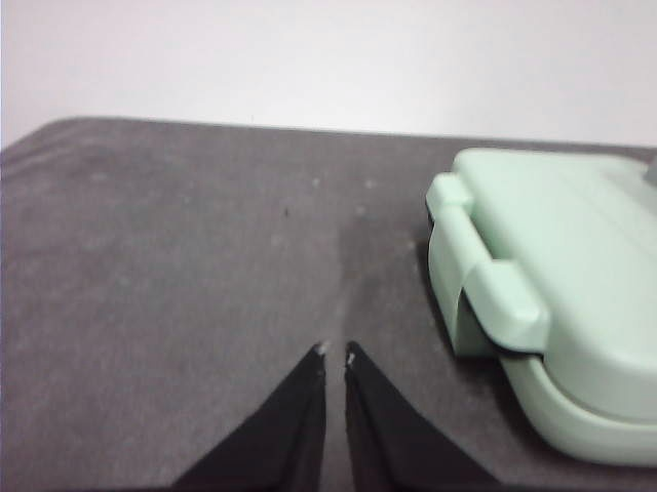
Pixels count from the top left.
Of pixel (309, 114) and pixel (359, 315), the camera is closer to pixel (359, 315).
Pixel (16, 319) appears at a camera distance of 12 in.
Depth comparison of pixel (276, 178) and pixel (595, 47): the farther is pixel (595, 47).
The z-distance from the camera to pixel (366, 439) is 4 in.
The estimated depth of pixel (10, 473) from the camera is 9 in.
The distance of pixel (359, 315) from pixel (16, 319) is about 9 in.
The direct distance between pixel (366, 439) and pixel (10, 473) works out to 9 in.
